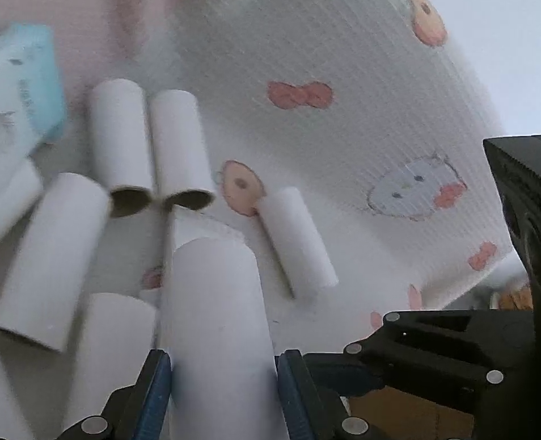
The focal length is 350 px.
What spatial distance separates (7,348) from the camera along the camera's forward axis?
0.492 feet

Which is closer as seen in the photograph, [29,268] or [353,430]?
[353,430]

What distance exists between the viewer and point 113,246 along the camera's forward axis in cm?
23.1

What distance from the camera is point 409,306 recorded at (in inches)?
20.29

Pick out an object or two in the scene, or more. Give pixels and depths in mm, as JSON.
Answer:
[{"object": "pale cloth", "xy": [350, 63], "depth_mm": 285}]

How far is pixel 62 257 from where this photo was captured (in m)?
0.17

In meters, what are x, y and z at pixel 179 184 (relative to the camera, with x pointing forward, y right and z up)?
(0.257, -0.068, 0.028)

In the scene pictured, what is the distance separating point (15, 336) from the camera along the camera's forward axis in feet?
0.51

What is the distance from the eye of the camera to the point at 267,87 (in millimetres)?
306

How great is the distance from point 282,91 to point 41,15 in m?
0.22

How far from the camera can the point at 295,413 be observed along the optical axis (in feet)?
0.28

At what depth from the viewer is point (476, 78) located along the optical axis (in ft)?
0.99

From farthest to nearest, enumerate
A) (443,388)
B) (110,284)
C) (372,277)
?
(372,277) → (110,284) → (443,388)

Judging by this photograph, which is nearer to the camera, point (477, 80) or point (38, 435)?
point (38, 435)

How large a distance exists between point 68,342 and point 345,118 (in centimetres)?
30.9

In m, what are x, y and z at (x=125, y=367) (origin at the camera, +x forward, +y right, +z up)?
(0.174, -0.083, -0.083)

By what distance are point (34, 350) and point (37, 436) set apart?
0.05 m

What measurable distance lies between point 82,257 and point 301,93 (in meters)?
0.24
